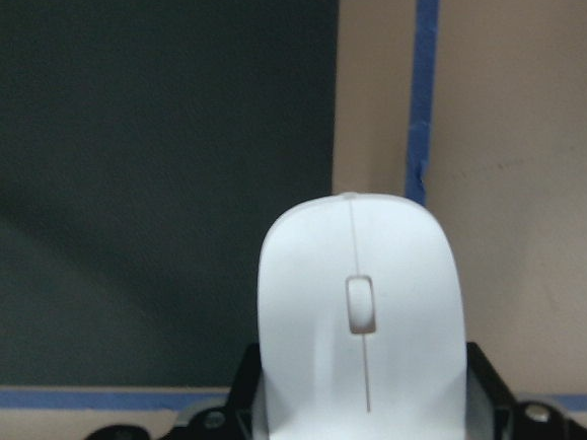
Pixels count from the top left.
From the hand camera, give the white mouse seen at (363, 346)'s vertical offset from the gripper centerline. 20 mm up
